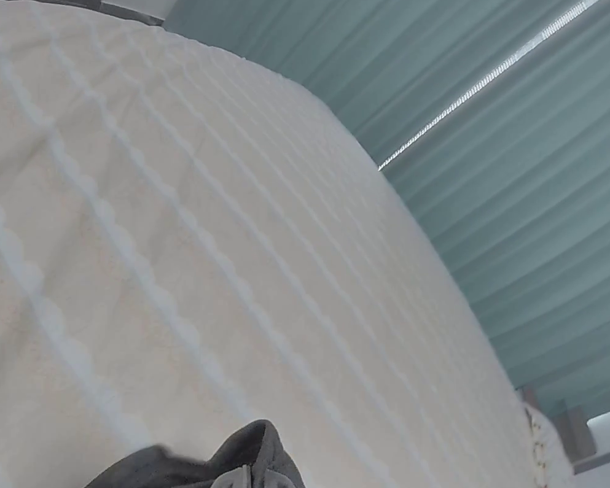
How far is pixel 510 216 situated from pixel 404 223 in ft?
2.08

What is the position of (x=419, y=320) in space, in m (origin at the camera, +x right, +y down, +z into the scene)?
(0.228, 0.143, 0.611)

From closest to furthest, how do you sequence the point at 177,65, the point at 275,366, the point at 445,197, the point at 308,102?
1. the point at 275,366
2. the point at 177,65
3. the point at 308,102
4. the point at 445,197

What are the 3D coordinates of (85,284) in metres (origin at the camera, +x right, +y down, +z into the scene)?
(-0.143, 0.021, 0.178)

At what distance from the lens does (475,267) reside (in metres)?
1.39

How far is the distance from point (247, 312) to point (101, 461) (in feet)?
0.57

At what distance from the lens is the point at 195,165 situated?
1.158 ft

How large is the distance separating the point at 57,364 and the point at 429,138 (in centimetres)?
150.9

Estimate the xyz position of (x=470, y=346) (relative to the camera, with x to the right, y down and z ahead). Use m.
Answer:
(0.488, 0.274, 0.858)

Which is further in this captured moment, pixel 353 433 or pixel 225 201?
pixel 225 201

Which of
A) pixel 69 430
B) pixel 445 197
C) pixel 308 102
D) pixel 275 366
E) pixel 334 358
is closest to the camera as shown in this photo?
pixel 69 430

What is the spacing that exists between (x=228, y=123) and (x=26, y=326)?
0.43 m

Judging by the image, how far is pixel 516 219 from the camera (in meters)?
1.28

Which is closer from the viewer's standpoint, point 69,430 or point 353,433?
point 69,430

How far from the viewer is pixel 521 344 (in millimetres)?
1355

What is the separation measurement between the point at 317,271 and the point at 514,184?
1.25m

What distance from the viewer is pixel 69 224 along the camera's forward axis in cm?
19.3

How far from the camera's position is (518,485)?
645 millimetres

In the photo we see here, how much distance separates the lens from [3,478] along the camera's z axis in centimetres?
8.0

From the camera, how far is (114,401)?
0.15 meters

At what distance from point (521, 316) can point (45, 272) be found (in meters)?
1.69

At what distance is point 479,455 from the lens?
20.12 inches

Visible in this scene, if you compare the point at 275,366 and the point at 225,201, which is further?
the point at 225,201
